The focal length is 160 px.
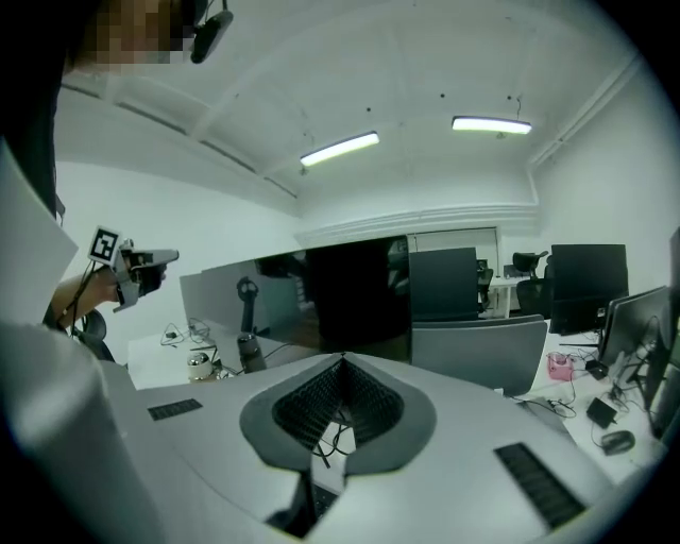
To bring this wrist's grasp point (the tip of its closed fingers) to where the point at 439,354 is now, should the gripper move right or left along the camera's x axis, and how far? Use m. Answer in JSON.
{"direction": "right", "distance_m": 0.289}

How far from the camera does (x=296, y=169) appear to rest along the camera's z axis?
3164mm

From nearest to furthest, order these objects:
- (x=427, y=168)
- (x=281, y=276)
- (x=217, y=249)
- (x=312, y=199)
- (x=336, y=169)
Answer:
1. (x=281, y=276)
2. (x=217, y=249)
3. (x=427, y=168)
4. (x=336, y=169)
5. (x=312, y=199)

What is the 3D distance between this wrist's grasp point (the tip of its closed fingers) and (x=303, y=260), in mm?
202

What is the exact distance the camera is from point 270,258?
31.3cm

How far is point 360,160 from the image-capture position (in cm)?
296.8

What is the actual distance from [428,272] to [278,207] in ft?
12.24

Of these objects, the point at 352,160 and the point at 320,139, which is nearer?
the point at 320,139

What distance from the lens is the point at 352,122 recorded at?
200.6cm

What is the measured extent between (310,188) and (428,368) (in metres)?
4.45

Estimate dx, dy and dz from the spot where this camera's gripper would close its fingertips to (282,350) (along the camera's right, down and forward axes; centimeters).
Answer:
(-13.4, 12.5, 22.8)

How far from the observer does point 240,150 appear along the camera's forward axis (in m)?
2.29

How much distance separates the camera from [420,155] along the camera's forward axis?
2.67 metres

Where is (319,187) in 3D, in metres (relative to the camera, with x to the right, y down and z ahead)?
(-0.625, -2.177, 3.804)

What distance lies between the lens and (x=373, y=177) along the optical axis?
3232 mm

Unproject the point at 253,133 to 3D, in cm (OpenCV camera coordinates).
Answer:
(-151.3, -233.7, 197.9)

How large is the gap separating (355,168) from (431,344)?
3.79 metres

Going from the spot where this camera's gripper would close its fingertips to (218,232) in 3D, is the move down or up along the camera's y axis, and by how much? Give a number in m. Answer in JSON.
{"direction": "up", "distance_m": 0.673}

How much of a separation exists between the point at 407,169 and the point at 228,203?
3394 mm

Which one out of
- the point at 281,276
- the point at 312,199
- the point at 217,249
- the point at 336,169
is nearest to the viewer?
the point at 281,276

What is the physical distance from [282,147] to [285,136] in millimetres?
267

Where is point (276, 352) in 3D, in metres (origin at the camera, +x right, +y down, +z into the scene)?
(-0.159, 0.189, 0.343)

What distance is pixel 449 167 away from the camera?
2552 millimetres

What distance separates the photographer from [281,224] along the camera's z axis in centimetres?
343.1

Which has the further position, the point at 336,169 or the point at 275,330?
the point at 336,169

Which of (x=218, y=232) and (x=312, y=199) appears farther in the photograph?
(x=312, y=199)

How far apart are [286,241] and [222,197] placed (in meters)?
1.64
